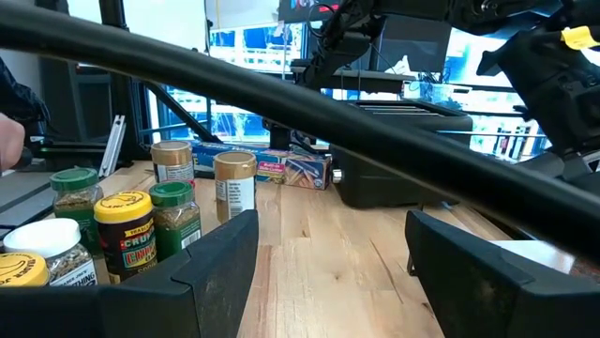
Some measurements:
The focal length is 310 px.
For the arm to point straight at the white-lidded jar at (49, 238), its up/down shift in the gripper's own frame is 7.4 centimeters down.
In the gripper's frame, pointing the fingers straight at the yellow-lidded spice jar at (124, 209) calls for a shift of 17.6 centimeters left and 7.4 centimeters down.
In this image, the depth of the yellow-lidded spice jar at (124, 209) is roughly 27.5 centimeters.
